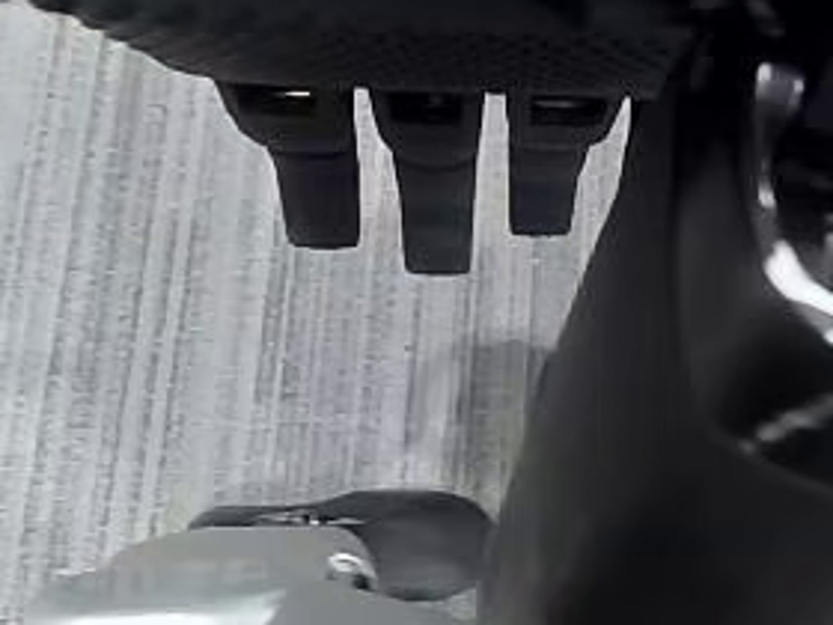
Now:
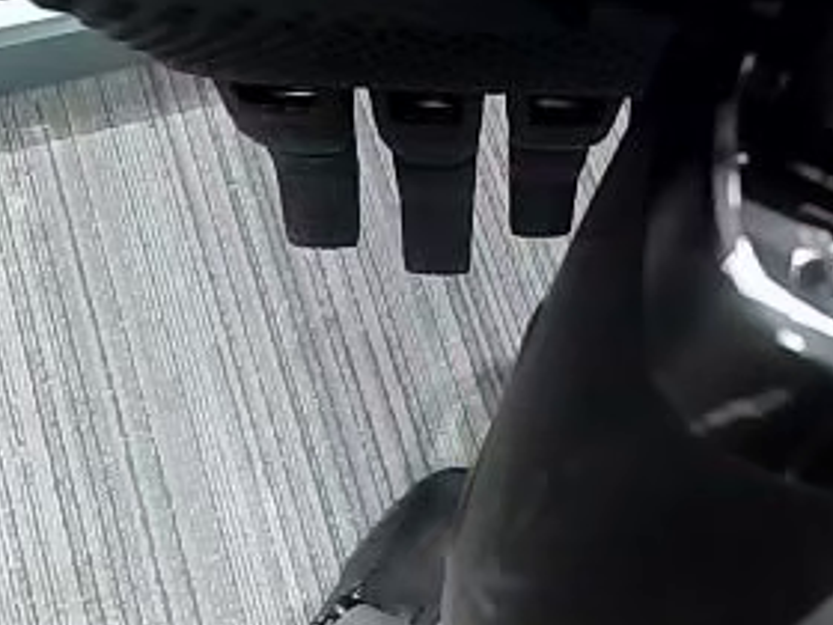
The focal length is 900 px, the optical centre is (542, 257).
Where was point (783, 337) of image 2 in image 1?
moved
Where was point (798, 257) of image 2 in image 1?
moved
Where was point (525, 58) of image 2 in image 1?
on the gripper
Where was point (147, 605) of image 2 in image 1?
out of view
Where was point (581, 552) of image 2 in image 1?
on the gripper
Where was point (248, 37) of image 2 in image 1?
on the gripper
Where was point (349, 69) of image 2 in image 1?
on the gripper
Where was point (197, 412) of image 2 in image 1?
out of view
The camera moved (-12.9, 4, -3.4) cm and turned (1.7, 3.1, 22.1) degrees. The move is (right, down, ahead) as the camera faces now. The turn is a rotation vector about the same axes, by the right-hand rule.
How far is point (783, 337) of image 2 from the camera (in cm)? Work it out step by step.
Same point in image 1: it moved, so can't triangulate
Depth by eye ≈ 5.9 cm
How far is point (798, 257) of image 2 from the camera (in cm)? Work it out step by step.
Same point in image 1: it moved, so can't triangulate
Depth by eye ≈ 6.2 cm
